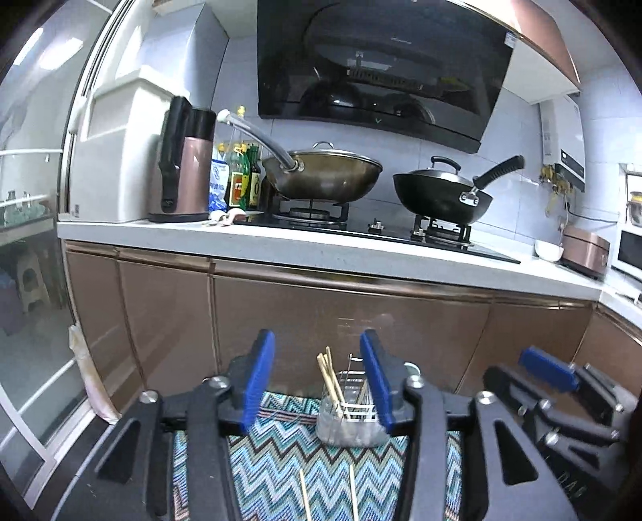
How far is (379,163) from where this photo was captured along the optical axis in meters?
0.561

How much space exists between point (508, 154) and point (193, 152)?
1280mm

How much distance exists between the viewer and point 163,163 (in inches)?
14.11

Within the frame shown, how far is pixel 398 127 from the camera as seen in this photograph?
781 millimetres

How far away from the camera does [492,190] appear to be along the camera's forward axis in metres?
0.877

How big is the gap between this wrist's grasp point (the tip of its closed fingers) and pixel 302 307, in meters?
0.298

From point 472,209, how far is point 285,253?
50.0cm

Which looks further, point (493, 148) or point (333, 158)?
point (493, 148)

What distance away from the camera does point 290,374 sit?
18.66 inches

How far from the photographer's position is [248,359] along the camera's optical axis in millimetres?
97

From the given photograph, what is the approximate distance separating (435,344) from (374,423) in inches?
8.19

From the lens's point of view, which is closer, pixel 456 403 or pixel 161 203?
pixel 456 403

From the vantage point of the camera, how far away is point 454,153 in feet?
2.772

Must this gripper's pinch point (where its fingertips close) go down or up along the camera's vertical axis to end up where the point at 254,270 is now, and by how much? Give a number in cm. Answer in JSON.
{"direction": "up", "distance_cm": 3.3}

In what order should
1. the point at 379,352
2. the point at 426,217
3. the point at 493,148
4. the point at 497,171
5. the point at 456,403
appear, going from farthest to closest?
1. the point at 493,148
2. the point at 426,217
3. the point at 497,171
4. the point at 379,352
5. the point at 456,403

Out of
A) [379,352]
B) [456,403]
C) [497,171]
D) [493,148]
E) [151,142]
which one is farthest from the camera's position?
[493,148]

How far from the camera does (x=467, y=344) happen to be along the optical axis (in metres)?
0.448

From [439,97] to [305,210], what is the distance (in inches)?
25.35

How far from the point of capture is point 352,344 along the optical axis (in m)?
0.447

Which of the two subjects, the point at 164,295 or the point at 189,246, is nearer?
the point at 189,246

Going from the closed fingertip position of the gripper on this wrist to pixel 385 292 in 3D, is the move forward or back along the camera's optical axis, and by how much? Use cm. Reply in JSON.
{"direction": "forward", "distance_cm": 28.2}

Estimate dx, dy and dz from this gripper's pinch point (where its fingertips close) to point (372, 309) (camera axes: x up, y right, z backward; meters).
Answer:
(-0.036, 0.097, -0.293)

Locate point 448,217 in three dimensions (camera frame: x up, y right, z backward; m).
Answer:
(0.145, 0.361, -0.602)

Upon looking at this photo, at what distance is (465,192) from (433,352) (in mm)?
389

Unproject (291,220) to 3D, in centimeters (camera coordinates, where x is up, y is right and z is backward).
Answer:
(12.2, -6.4, -60.2)

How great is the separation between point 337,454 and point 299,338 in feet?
0.770

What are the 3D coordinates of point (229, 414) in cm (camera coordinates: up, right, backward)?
(-4.8, -2.9, -6.8)
